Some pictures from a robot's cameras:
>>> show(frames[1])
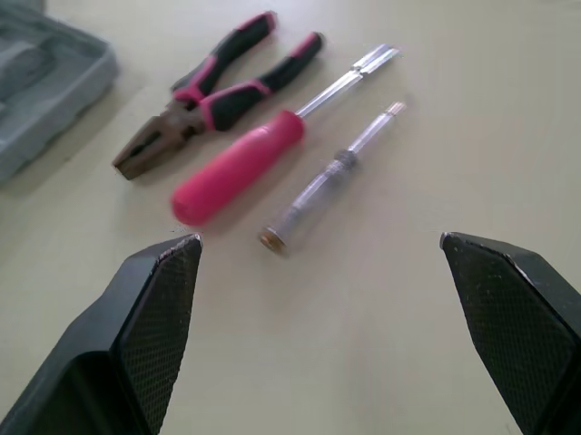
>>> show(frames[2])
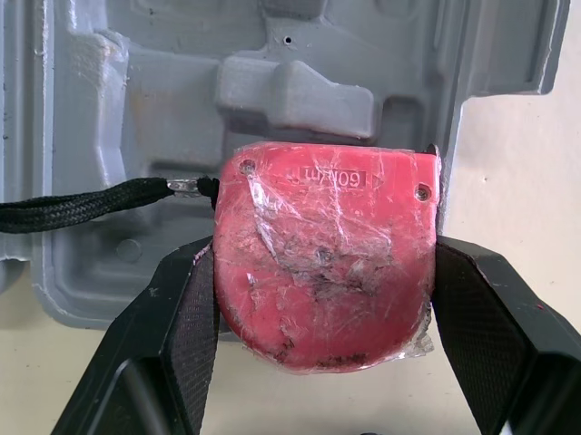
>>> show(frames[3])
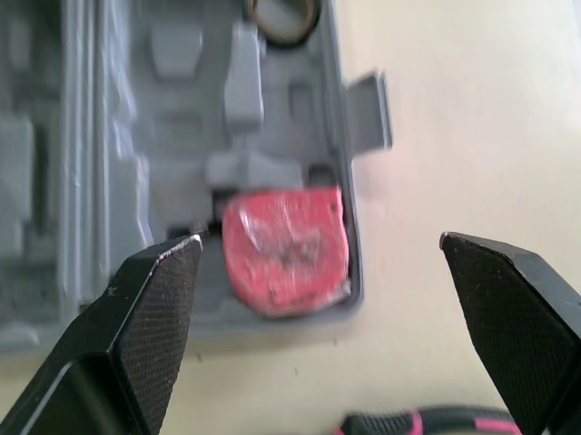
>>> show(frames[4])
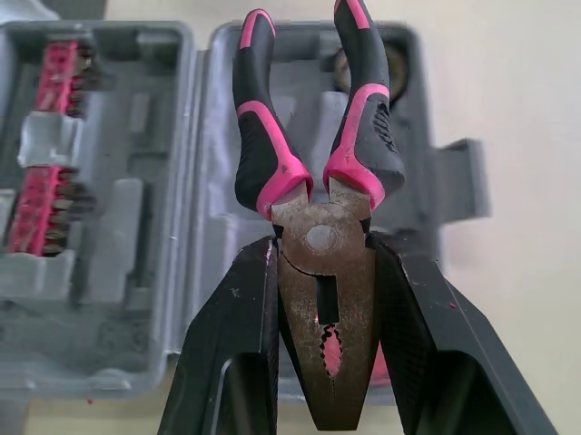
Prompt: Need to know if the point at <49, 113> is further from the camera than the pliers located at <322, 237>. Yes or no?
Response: Yes.

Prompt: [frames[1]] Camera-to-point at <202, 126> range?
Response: 0.209 metres.

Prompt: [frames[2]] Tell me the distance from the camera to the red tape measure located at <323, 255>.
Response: 0.088 metres.

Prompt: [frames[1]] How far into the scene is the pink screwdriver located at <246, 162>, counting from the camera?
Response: 0.185 metres.

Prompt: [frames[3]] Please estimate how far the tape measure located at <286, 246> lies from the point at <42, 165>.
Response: 0.118 metres.

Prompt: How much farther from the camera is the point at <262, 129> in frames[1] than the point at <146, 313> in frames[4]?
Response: 0.025 metres.

